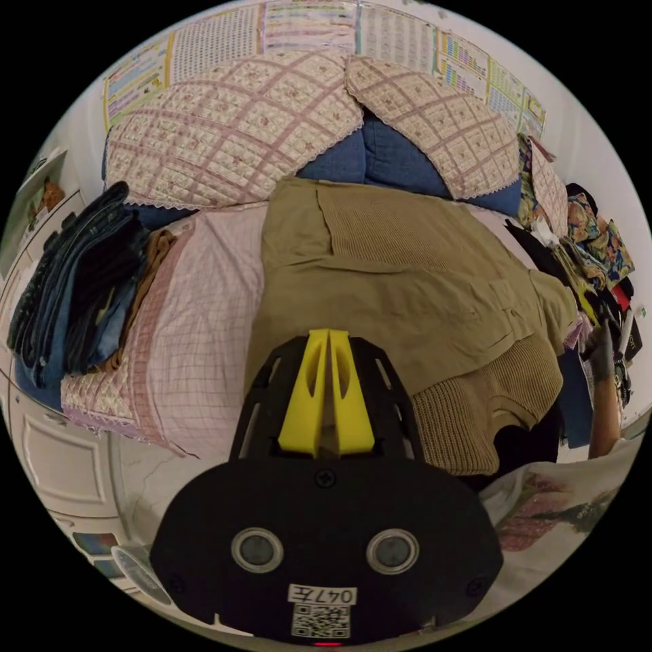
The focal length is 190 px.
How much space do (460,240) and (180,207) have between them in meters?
1.946

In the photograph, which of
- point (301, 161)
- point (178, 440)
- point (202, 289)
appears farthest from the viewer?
point (301, 161)

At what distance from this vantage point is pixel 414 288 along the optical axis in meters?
0.703

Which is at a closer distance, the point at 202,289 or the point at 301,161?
the point at 202,289

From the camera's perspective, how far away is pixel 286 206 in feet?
3.237

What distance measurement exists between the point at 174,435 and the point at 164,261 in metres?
0.918

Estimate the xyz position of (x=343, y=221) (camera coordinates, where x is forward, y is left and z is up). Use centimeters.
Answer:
(93.2, -8.6, 59.7)

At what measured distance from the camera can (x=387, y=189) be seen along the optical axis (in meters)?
1.208

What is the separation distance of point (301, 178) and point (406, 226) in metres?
0.786

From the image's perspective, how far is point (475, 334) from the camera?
1.933 ft

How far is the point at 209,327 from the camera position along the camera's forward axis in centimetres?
61.5

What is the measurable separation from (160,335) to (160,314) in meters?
0.117

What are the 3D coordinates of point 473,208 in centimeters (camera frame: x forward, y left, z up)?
(130.8, -143.1, 121.2)

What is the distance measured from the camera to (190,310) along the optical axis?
64.9 centimetres

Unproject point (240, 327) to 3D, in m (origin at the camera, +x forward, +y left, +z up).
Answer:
(0.617, 0.300, 0.018)

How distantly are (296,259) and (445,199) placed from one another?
65.62 inches

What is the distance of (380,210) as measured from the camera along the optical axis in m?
1.052

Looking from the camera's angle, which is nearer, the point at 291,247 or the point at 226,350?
the point at 226,350

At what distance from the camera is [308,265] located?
69.6cm

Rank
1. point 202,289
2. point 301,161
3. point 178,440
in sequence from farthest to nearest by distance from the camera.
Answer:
point 301,161 → point 202,289 → point 178,440

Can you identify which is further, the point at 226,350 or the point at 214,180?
the point at 214,180

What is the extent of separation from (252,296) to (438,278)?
0.775m

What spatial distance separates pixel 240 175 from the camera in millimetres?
938
